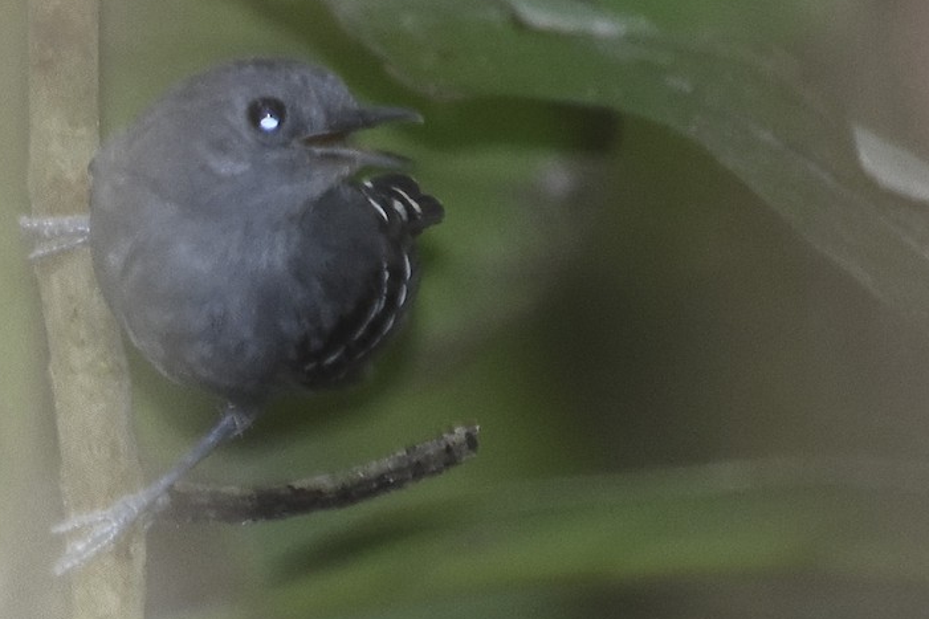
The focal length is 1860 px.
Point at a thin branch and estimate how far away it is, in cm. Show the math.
Pixel: (321, 487)
Endpoints: (162, 518), (477, 448)
Apparent size = √((477 - 162)² + (518 - 448)²) = 323 px
Physical size ≈ 4.1 cm
Distance from the camera = focal length × physical size / apparent size = 1860 × 4.1 / 323 = 23.6 cm
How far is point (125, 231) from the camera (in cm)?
23.4
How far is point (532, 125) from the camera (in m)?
0.279
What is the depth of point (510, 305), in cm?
28.6
